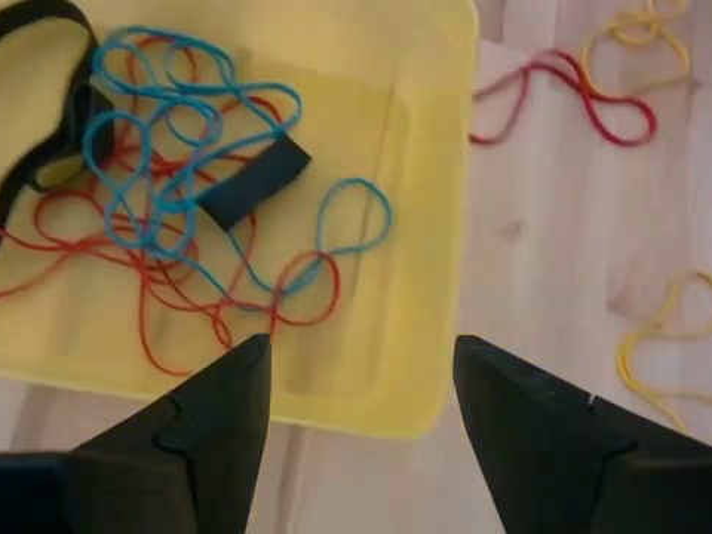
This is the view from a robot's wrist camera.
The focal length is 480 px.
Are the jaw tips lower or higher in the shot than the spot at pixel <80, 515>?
In the shot, the jaw tips appear higher than the spot at pixel <80, 515>.
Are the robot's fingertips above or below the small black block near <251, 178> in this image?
The robot's fingertips appear below the small black block near <251, 178> in the image.
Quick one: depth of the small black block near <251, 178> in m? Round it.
Looks like 0.22 meters.
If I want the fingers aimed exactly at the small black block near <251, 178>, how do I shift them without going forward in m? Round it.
Needs 0.04 meters to the left and 0.02 meters up to point at the small black block near <251, 178>.
